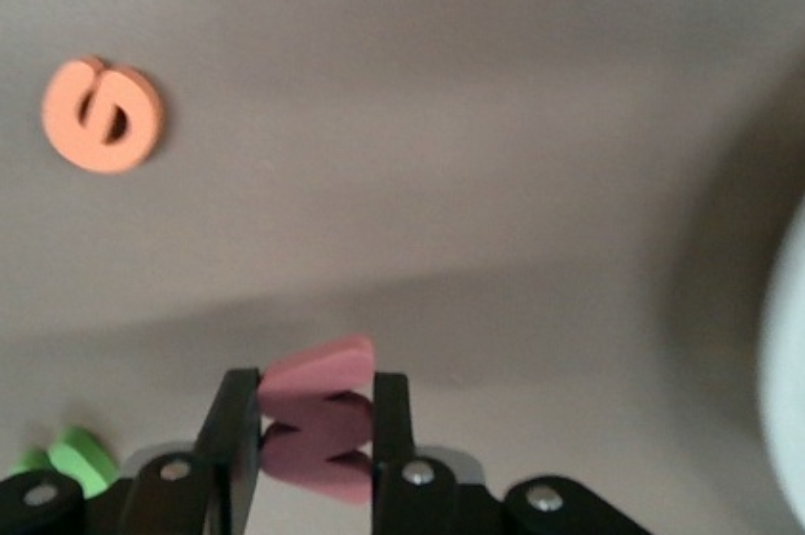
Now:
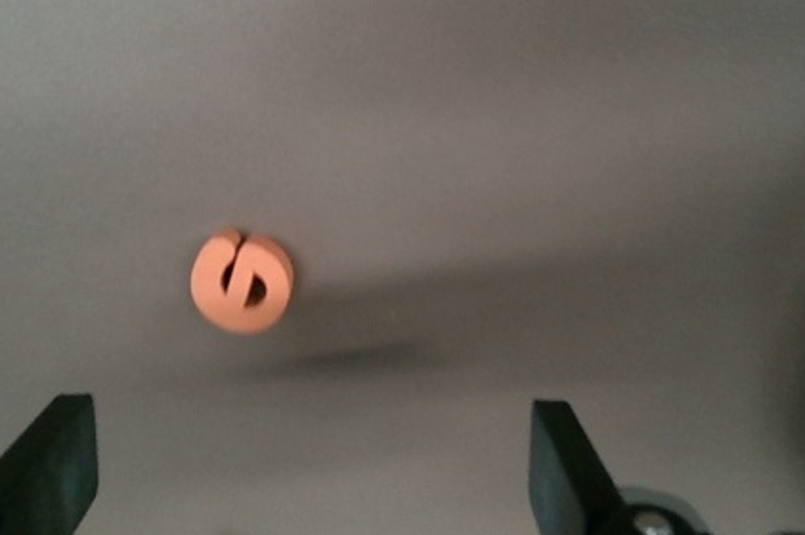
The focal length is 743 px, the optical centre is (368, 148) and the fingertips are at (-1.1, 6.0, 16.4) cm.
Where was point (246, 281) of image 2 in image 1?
[106, 113]
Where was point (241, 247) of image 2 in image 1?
[104, 74]
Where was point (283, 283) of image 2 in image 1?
[150, 122]
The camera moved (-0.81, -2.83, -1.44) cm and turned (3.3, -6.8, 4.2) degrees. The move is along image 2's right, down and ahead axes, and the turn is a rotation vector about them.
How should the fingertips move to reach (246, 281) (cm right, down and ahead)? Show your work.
In image 1: (106, 113)
Lens distortion: small
With the camera's turn undone = (106, 113) rotated by (-3.3, 6.8, -4.2) degrees = (201, 172)
Parallax in y = 172 - 281 = -109 px
Pixels from centre = 172 - 148 = 24 px
Depth = (focal length * move down - pixels from centre * move ahead) / parallax = (743 * (-2.83) - 24 * (-1.44)) / (-109) = (-2102.69 - (-34.56)) / (-109) = -2068.13 / (-109) = 19.0 cm
Right of the camera = (x - centre x) * depth / focal length = (246 - 368) * 19.0 / 743 = -3.1 cm
Down from the camera = (y - centre y) * depth / focal length = (281 - 148) * 19.0 / 743 = 3.4 cm
From the fingertips = (right, down, depth) - fingertips = (-3.1, 3.4, 19.0) - (-1.1, 6.0, 16.4) = (-2.0, -2.6, 2.6) cm
Between the fingers? no
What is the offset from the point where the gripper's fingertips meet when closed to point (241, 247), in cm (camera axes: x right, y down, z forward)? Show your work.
In image 1: (104, 74)
Lens distortion: small
With the camera's turn undone = (104, 74) rotated by (-3.3, 6.8, -4.2) degrees = (197, 134)
Parallax in y = 134 - 247 = -113 px
Pixels from centre = 134 - 148 = -14 px
Depth = (focal length * move down - pixels from centre * move ahead) / parallax = (743 * (-2.83) - (-14) * (-1.44)) / (-113) = (-2102.69 - 20.16) / (-113) = -2122.85 / (-113) = 18.8 cm
Right of the camera = (x - centre x) * depth / focal length = (241 - 368) * 18.8 / 743 = -3.2 cm
Down from the camera = (y - centre y) * depth / focal length = (247 - 148) * 18.8 / 743 = 2.5 cm
From the fingertips = (right, down, depth) - fingertips = (-3.2, 2.5, 18.8) - (-1.1, 6.0, 16.4) = (-2.1, -3.5, 2.4) cm
Between the fingers? no
